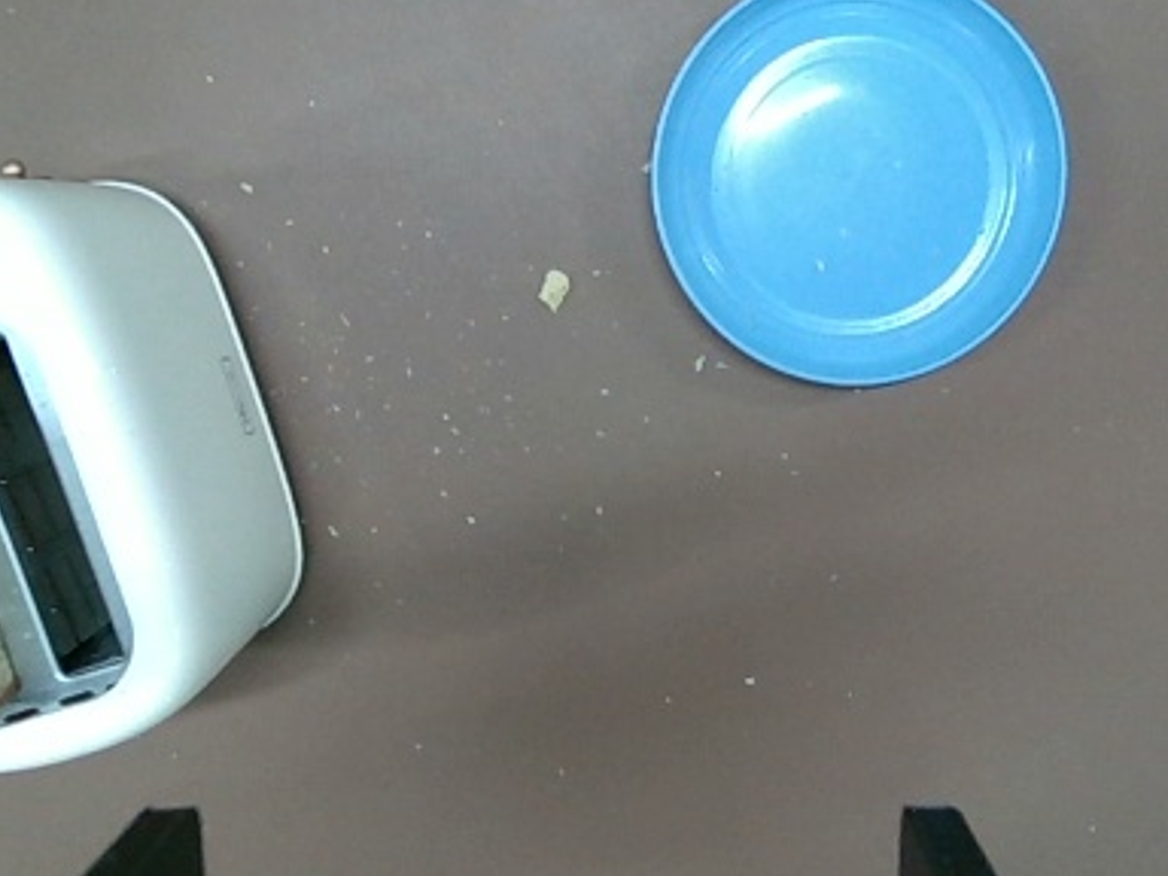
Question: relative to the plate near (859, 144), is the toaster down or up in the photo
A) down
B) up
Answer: A

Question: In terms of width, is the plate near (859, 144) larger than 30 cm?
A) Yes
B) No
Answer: B

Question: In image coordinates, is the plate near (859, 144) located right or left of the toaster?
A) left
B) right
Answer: B

